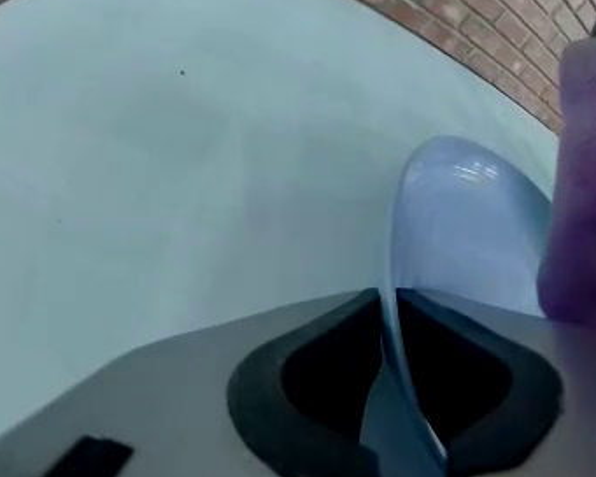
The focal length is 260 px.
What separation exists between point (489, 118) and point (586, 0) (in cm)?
47.7

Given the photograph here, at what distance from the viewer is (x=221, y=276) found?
12.0 cm

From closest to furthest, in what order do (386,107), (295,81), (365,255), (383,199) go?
1. (365,255)
2. (383,199)
3. (295,81)
4. (386,107)

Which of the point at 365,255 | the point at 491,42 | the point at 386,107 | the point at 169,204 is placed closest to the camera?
the point at 169,204

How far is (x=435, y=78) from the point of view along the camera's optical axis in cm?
32.0

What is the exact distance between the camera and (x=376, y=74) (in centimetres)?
24.8

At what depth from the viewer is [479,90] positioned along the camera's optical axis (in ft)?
1.306

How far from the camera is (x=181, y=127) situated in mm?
141

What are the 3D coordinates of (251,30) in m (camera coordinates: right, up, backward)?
(-0.056, 0.185, -0.204)

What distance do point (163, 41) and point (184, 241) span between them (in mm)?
153

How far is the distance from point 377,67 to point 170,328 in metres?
0.312

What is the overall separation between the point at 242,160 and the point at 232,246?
0.050m

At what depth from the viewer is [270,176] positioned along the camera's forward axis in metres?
0.148

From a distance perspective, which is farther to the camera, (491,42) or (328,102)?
(491,42)

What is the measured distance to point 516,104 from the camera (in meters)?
0.497

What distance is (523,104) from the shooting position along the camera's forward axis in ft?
1.633

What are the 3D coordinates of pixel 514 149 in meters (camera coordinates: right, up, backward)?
(0.336, 0.124, -0.305)

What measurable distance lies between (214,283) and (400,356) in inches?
3.20

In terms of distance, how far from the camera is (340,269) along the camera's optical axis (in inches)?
5.46

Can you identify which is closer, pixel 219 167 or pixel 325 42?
pixel 219 167

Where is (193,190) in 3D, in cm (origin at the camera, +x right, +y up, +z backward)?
(-5.1, 2.1, -13.0)

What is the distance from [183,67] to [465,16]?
57.6 cm

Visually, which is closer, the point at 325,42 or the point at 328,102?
the point at 328,102
